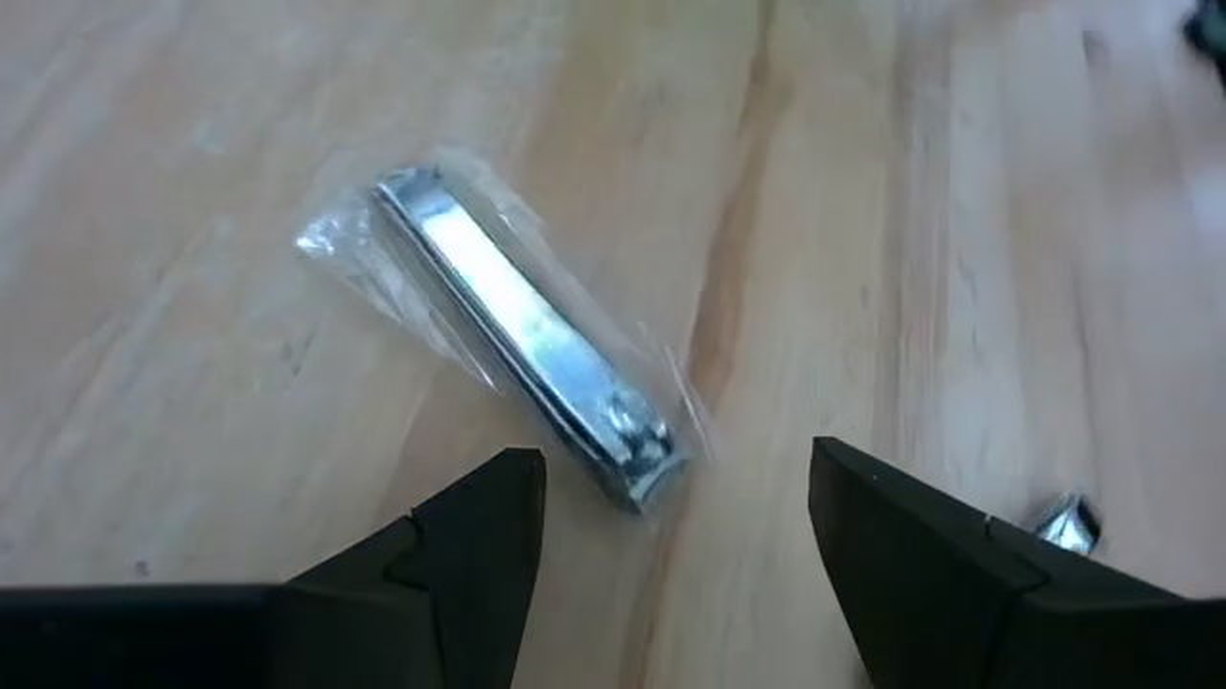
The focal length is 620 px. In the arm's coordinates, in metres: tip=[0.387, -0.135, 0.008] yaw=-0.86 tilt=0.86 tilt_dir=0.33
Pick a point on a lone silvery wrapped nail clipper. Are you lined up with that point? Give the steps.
Lone silvery wrapped nail clipper: pixel (522, 335)
Spot straight below the gripper: (656, 468)
Gap right in the image ≈ -0.027 m
Gap up in the image ≈ 0.023 m
Image right, in the arm's axes = (cos(yaw), sin(yaw)) = (cos(-0.86), sin(-0.86)) = (0.652, -0.758)
Image up, in the arm's axes = (-sin(yaw), cos(yaw)) = (0.758, 0.652)
Move = gap right × image right + gap up × image up = -0.027 × (0.652, -0.758) + 0.023 × (0.758, 0.652) = (0.000, 0.035) m
Goal = tip + move = (0.387, -0.135) + (0.000, 0.035) = (0.387, -0.100) m
Distance to move = √(0.000² + 0.035²) = 0.035 m
Lined up (within 0.02 m)? 0.035 ≥ 0.02, so no
